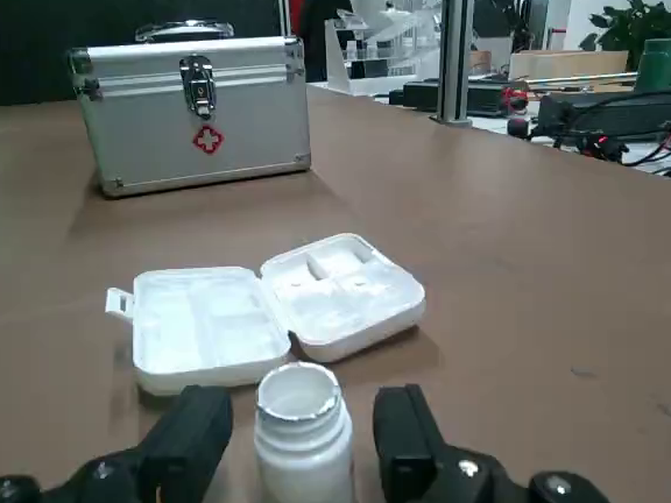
Q1. Need depth of the open medicine box at (263,306) from the camera. (in millimetres) Leave out the unit.
A1. 265

Q2. Need depth of the white medicine bottle at (302,448) from the camera. (in millimetres) Leave out the unit.
A2. 134

Q3. Need depth of the tabletop at (537,278) from the camera. (in millimetres) Leave out the unit.
A3. 307

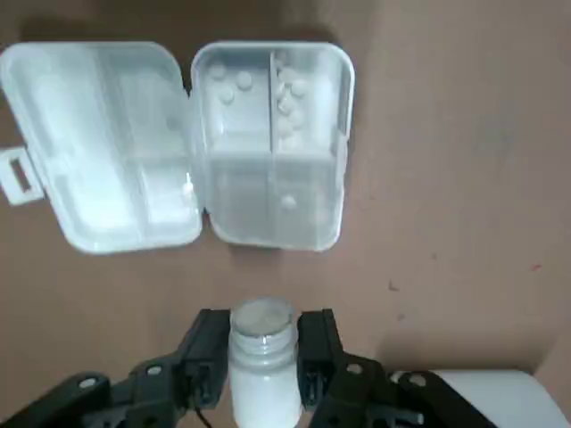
Q4. Need depth of the small white medicine bottle at (262,378) from the camera. (in millimetres) Leave out the unit.
A4. 123

Q5. Need depth of the point at (311,97) from the camera. (in millimetres) Leave out the unit.
A5. 163

Q6. Need depth of the point at (212,71) from the camera. (in millimetres) Leave out the unit.
A6. 159

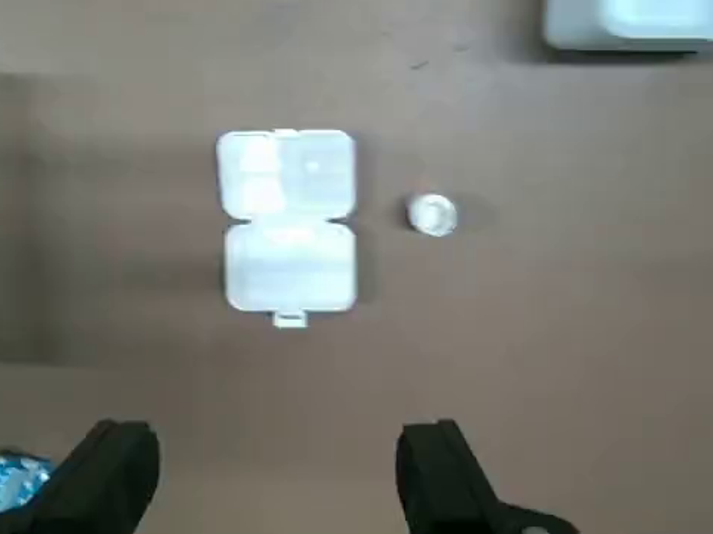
Q7. Need depth of the box at (287,224) from the camera. (in millimetres) Leave out the unit.
A7. 486

Q8. Need depth of the bottle at (431,213) from the camera. (in millimetres) Leave out the unit.
A8. 473

Q9. Need depth of the point at (352,232) from the camera. (in millimetres) Leave out the unit.
A9. 497

